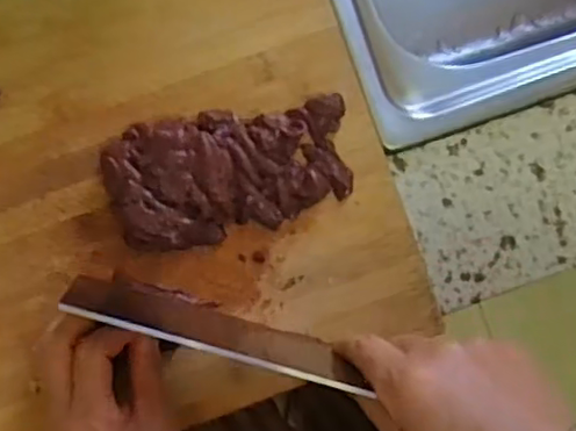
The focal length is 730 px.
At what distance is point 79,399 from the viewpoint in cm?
37.4

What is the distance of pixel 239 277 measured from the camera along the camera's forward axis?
446mm

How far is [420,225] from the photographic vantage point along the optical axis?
1.583 ft

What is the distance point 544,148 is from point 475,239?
75mm

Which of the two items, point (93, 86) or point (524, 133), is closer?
point (93, 86)

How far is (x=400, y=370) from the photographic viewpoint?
343mm

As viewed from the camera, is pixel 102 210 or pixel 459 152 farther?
pixel 459 152

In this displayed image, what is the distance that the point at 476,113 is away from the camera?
481mm

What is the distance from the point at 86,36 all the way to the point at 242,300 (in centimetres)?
18.8

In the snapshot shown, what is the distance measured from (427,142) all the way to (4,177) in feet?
0.88

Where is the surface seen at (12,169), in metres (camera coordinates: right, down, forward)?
(-0.168, -0.028, 0.427)

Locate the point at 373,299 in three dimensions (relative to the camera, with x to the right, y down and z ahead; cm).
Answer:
(5.2, 5.2, 45.4)

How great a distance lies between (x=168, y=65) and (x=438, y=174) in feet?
0.61

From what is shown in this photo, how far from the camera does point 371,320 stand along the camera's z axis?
0.45 m

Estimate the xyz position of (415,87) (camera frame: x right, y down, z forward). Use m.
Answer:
(0.085, -0.086, 0.501)

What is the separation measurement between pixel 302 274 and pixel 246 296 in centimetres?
3.7

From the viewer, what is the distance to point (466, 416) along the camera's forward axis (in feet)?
1.07

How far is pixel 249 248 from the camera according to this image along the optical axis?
1.464 ft

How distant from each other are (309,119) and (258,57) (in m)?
0.05

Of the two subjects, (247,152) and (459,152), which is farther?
(459,152)

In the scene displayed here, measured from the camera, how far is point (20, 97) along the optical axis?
43.2 centimetres
